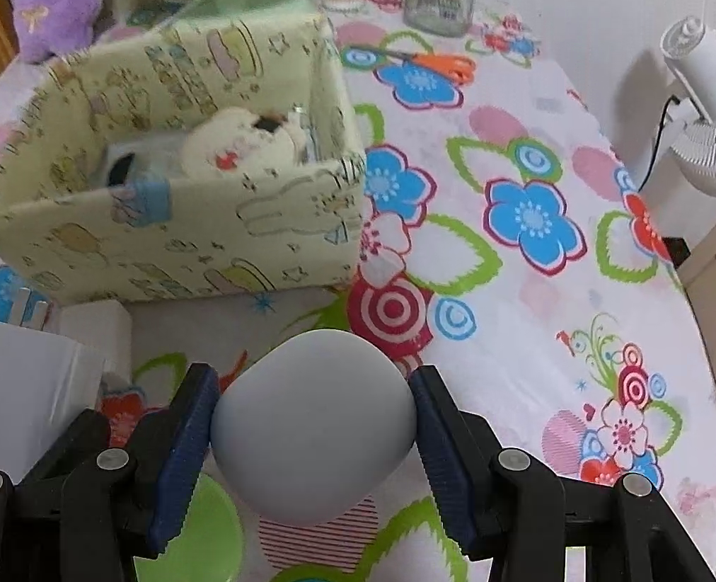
(1) depth of the flowered tablecloth at (528, 317)
Options: 50.1 cm | 25.3 cm
Solution: 25.3 cm
(2) Is the surface at (540, 315) more distant from the camera than 20 cm?
Options: Yes | No
Solution: Yes
(3) Work out how far the surface at (289, 420) is from the camera's viewpoint.
Options: 5.4 cm | 10.5 cm | 2.8 cm
Solution: 10.5 cm
(4) If I'm looking through this camera, how far away is the surface at (519, 251)?
Options: 124.9 cm | 27.6 cm | 58.7 cm
Solution: 27.6 cm
(5) Checking: how far is the surface at (489, 98) from my camera right now?
Options: 36.0 cm | 17.6 cm
Solution: 36.0 cm
(6) Give me the range from the camera to the surface at (482, 238).
Options: 28.0 cm | 58.0 cm
Solution: 28.0 cm
